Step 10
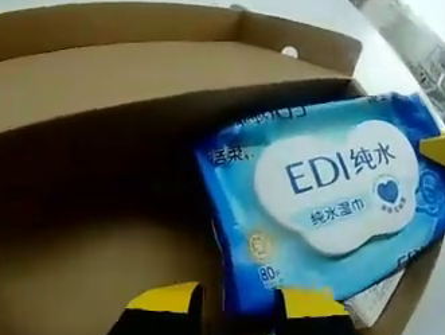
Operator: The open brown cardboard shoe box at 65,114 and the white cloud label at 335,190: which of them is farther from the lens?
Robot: white cloud label
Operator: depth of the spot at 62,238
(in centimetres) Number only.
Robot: 14.6
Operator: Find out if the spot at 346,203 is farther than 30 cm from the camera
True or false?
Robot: false
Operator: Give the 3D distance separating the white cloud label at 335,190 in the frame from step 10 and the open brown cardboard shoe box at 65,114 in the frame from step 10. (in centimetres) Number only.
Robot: 13.7
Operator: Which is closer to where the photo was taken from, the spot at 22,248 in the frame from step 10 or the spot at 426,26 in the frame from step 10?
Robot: spot at 22,248 in the frame from step 10
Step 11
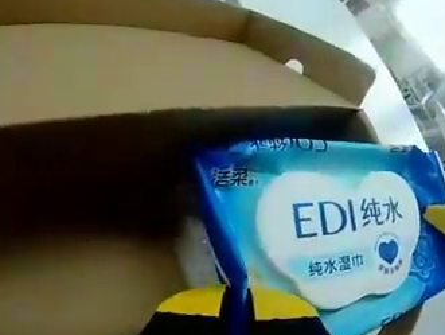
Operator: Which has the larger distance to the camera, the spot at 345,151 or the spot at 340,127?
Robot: spot at 340,127
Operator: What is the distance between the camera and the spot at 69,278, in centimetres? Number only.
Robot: 12.7
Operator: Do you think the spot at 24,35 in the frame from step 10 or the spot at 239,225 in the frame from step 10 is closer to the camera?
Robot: spot at 239,225 in the frame from step 10
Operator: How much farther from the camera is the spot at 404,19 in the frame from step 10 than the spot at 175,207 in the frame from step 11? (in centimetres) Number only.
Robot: 294.1
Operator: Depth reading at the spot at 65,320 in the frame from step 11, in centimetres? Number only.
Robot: 11.5
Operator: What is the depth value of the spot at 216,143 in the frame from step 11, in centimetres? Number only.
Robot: 14.2
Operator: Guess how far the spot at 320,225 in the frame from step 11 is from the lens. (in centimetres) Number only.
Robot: 12.5
